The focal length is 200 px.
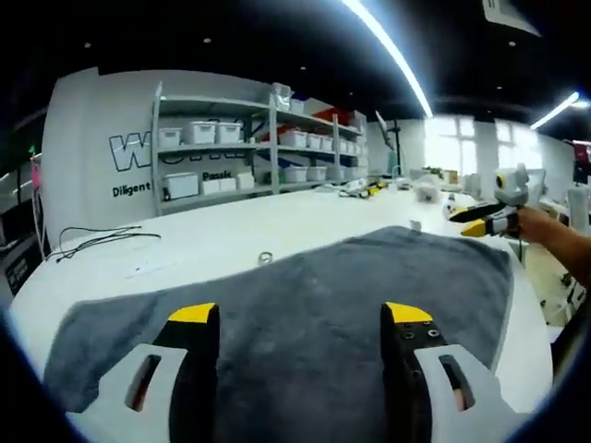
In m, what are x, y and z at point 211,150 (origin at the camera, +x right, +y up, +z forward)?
(-1.149, 0.917, 2.291)

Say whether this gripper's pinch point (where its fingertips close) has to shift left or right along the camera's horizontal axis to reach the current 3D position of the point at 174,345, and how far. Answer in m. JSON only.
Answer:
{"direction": "left", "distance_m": 0.052}

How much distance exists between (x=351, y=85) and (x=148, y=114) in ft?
11.813

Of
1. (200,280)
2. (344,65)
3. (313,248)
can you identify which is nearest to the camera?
(200,280)

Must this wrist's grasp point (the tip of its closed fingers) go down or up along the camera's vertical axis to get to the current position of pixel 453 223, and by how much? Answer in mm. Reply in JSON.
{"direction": "up", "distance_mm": 40}

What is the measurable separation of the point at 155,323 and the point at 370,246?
36.0 centimetres

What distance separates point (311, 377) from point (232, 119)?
3.112 metres

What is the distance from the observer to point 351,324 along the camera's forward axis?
0.169 meters

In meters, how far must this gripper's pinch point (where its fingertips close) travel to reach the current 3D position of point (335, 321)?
0.082

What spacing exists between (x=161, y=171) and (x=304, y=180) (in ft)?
7.206

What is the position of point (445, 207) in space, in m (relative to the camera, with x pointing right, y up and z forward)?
(0.501, 0.045, 0.534)

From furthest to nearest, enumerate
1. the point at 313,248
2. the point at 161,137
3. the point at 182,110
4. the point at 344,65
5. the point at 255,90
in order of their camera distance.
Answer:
1. the point at 255,90
2. the point at 344,65
3. the point at 182,110
4. the point at 161,137
5. the point at 313,248

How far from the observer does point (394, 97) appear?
11.620 feet

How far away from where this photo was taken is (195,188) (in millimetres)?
2071

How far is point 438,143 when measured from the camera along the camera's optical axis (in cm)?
426.0

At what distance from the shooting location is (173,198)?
6.143 ft

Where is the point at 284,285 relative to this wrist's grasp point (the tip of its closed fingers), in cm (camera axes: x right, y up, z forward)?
(-1.6, -3.4, 11.9)

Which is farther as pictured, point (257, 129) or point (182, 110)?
point (257, 129)

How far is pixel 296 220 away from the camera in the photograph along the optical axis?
0.598 m

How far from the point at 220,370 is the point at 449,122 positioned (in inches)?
253.60

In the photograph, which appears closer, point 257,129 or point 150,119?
point 150,119

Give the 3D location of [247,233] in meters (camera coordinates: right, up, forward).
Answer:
(-0.128, -0.034, 0.480)

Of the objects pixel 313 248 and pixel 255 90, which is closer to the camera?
pixel 313 248

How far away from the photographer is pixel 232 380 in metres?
0.106

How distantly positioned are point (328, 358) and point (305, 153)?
377.3 cm

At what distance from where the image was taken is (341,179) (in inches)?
145.85

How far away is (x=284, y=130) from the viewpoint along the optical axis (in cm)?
331.2
